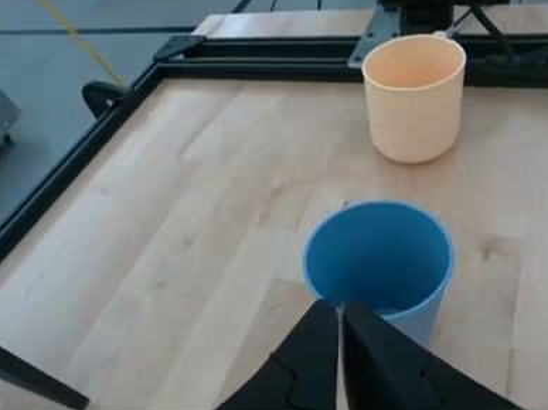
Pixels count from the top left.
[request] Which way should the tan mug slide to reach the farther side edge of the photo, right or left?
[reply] Left.
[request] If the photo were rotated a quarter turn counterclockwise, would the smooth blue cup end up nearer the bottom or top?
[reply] Top.
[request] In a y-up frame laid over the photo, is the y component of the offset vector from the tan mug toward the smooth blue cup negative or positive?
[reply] Negative.
